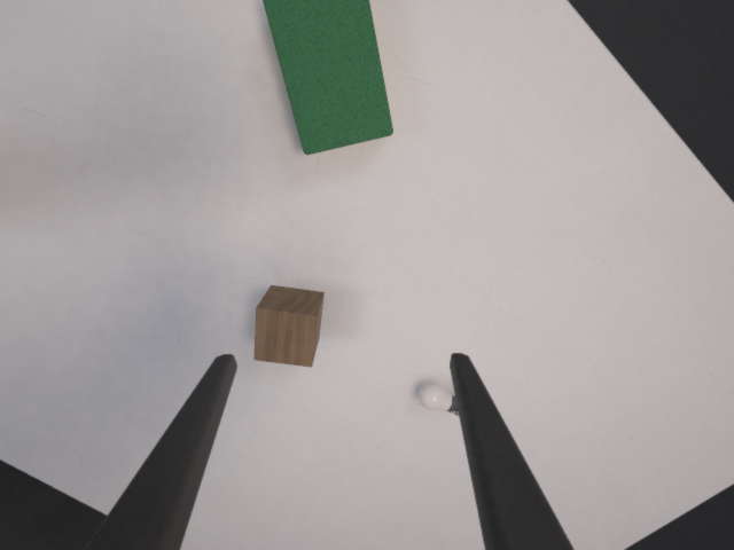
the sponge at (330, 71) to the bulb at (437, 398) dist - 29.4 centimetres
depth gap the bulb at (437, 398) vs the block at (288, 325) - 5.4 centimetres
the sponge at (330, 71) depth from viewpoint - 26.2 centimetres
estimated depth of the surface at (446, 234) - 33.7 centimetres
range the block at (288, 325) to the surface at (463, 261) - 16.4 centimetres
